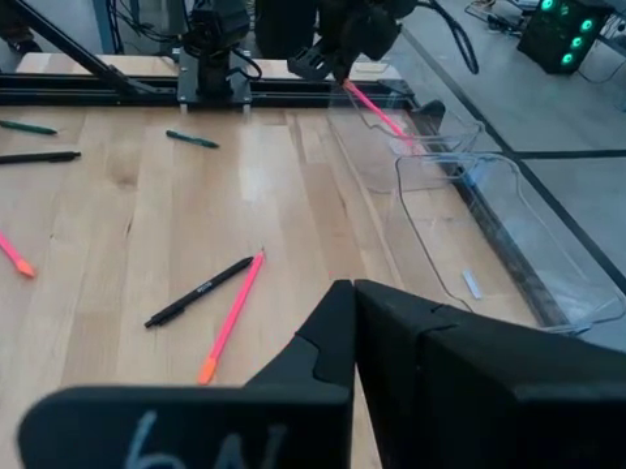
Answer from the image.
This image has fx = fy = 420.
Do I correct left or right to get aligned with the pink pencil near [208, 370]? Left
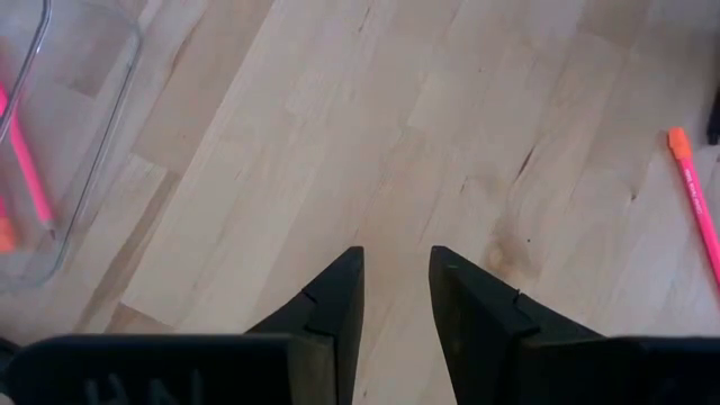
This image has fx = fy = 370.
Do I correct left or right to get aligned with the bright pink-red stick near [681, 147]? Right
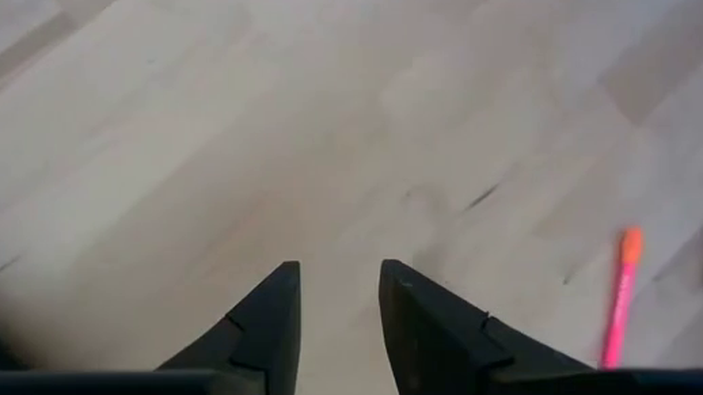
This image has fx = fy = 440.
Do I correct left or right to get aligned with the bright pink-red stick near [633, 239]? Right
